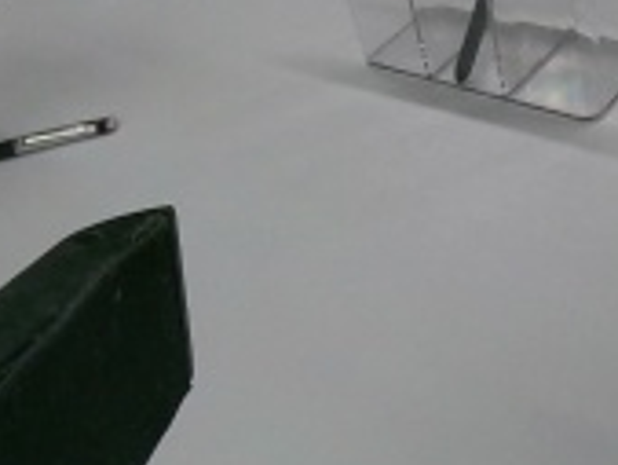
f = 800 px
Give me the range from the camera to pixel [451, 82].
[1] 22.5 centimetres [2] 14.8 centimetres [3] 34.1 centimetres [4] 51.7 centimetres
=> 3
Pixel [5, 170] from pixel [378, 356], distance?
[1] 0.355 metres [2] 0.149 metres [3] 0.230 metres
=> 3
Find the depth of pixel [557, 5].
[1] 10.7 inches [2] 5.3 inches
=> 1
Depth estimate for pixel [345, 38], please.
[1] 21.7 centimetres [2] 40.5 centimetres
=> 2
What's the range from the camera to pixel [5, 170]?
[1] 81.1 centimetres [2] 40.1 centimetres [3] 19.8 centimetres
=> 2
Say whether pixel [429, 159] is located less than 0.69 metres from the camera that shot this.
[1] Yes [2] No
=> 1
